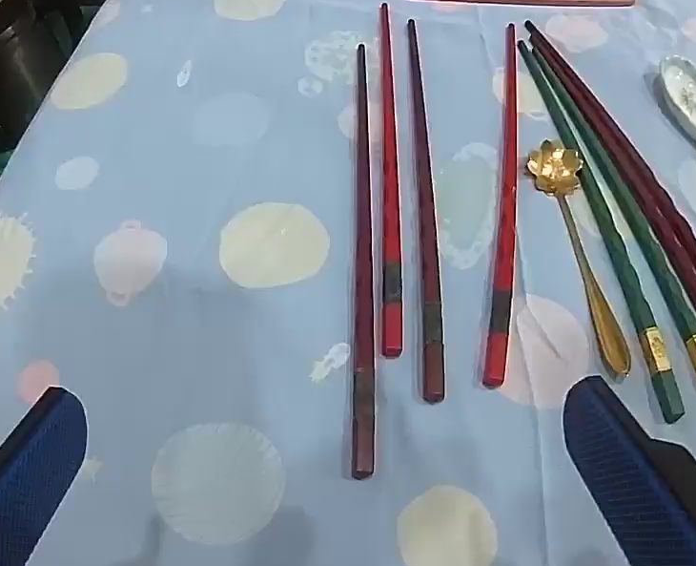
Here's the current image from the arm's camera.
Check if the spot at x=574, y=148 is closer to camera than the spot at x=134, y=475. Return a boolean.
False
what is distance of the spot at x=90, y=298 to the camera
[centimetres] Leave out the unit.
23.5
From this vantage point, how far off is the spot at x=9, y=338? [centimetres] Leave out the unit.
22.5
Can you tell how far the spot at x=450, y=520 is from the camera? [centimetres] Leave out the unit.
18.7
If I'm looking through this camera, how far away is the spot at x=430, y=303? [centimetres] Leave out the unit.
22.9
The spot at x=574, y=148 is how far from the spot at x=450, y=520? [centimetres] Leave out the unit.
18.8
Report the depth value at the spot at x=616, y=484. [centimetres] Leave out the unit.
9.1
